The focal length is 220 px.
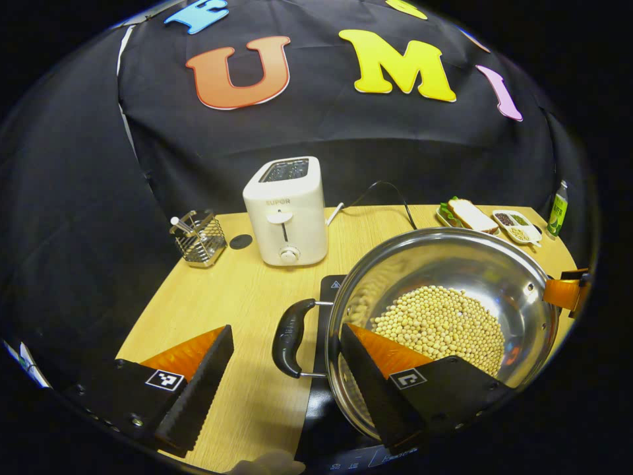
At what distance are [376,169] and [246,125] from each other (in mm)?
380

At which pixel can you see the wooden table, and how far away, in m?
[240,309], 0.283 m

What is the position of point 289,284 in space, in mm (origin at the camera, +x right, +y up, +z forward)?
(-43, -85, 328)

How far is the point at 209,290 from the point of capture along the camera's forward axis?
0.316 m

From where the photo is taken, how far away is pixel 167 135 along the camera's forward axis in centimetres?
44.2

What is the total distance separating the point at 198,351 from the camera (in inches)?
3.59

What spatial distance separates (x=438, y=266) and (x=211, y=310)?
326 millimetres

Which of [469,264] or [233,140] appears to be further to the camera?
[233,140]

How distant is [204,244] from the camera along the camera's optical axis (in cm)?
35.1

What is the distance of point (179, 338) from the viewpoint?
0.751 ft

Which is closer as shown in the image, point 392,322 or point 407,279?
point 392,322

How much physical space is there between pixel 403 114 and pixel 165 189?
0.772m

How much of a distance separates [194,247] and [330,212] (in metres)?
0.326

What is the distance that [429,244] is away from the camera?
0.207 meters

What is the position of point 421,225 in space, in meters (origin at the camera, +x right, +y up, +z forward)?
(0.246, 0.032, 0.447)

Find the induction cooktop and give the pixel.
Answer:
(332, 290)

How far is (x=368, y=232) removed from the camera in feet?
1.445

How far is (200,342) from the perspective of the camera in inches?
4.00

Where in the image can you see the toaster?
[287,210]

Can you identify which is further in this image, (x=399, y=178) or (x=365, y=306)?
(x=399, y=178)
